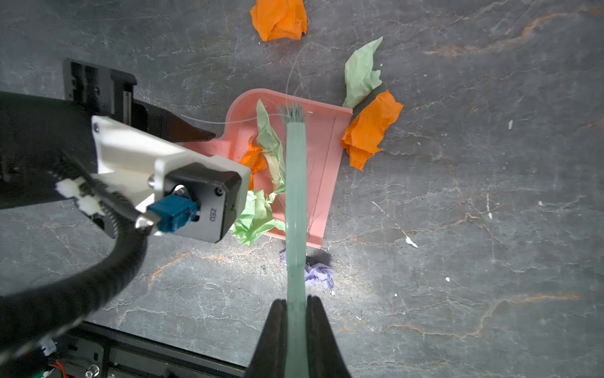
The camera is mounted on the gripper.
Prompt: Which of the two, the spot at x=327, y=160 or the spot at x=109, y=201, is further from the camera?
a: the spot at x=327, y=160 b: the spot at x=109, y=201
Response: a

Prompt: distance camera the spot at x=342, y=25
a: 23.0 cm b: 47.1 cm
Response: a

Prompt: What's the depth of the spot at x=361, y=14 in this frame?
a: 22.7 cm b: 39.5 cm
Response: a

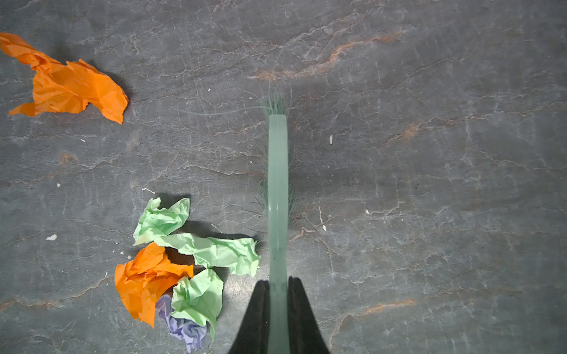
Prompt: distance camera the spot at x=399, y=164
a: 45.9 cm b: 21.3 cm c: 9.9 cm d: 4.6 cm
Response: b

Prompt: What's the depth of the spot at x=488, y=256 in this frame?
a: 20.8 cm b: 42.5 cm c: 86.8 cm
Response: a

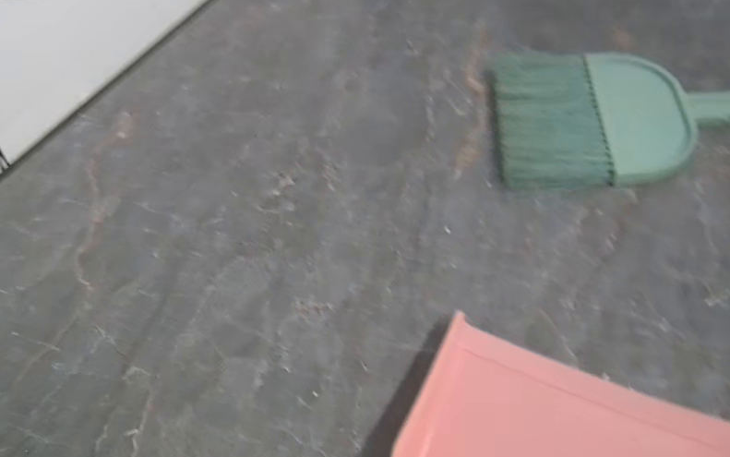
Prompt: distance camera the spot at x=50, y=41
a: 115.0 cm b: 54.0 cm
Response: b

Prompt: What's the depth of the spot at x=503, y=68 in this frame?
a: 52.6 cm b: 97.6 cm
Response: a

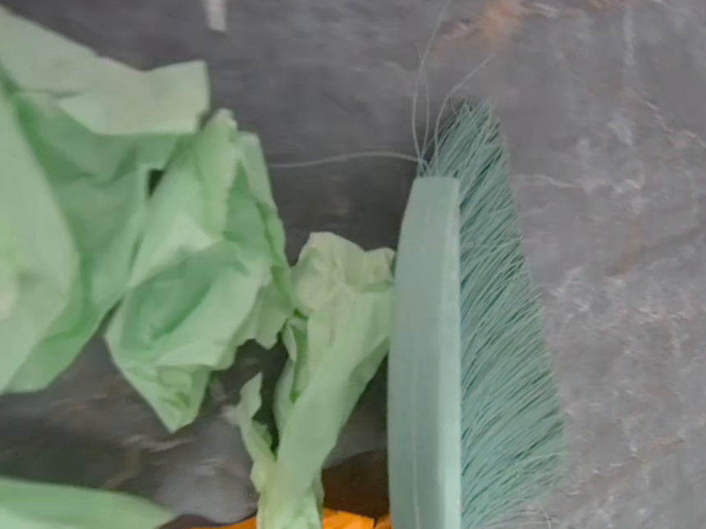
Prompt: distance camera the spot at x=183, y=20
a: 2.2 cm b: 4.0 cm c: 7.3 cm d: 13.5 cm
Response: d

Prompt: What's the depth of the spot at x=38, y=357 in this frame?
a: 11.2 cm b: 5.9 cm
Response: a

